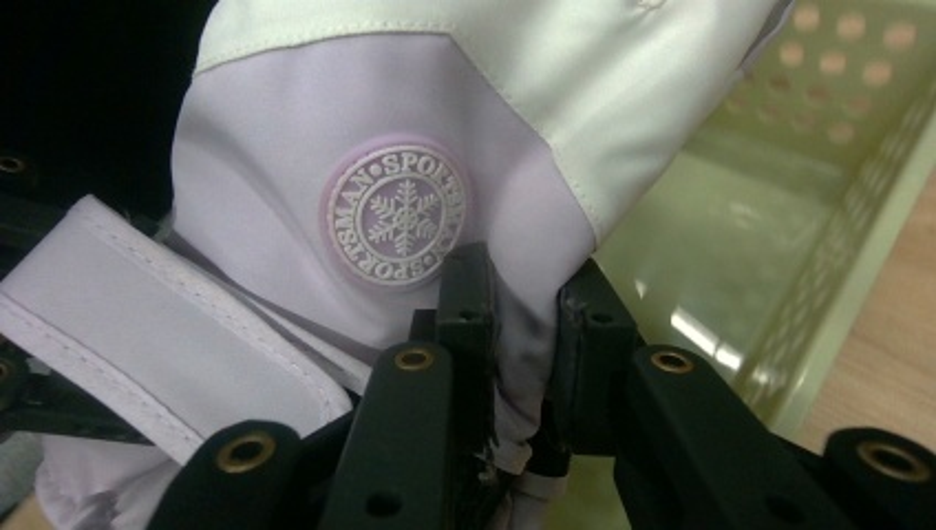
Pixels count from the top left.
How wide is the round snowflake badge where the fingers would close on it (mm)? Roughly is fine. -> 25mm
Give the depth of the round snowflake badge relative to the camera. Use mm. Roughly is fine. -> 85mm
